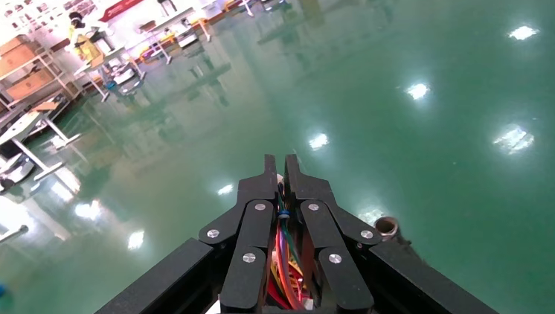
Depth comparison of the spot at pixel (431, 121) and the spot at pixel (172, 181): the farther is the spot at pixel (172, 181).
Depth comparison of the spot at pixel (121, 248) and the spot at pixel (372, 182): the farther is the spot at pixel (121, 248).
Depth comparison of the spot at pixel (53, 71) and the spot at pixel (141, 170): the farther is the spot at pixel (53, 71).
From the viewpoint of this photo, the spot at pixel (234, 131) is two hundred seventy-five centimetres away.
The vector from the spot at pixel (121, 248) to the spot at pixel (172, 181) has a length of sixty-two centimetres.
